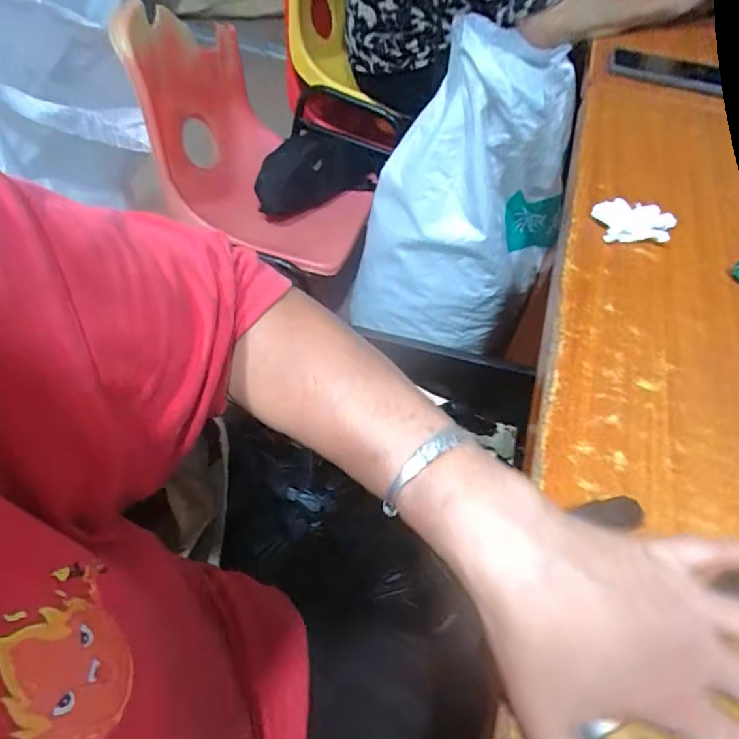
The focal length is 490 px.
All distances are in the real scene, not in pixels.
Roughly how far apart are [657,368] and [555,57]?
687 millimetres

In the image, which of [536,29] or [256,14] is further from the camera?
[256,14]

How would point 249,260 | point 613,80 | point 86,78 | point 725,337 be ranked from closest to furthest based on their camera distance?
point 249,260
point 725,337
point 613,80
point 86,78

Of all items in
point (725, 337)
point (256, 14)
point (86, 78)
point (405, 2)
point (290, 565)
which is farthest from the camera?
point (256, 14)

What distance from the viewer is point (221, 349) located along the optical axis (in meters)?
0.27

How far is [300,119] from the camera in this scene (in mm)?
1102

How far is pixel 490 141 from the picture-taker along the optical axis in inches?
25.70

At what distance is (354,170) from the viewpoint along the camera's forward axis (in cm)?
101.7

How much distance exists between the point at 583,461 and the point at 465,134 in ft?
1.71

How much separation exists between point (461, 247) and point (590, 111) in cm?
23.5

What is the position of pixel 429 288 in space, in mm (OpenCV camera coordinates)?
(98, -132, 797)

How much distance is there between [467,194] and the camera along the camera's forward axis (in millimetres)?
709

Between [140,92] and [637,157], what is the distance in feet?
2.43

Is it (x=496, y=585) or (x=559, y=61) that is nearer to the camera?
(x=496, y=585)

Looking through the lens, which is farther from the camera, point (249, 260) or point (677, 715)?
point (249, 260)

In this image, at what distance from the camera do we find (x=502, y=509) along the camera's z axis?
22.3cm

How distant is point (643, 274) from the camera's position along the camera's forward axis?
446mm

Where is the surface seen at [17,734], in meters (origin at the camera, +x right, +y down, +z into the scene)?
(-0.109, 0.113, 0.153)

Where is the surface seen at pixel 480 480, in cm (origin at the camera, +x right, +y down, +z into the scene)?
(5.2, 5.2, 23.2)

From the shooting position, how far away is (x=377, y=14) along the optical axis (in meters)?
0.90

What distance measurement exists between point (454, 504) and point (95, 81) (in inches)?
35.21

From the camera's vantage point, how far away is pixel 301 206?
38.57 inches

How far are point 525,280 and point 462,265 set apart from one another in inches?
6.03
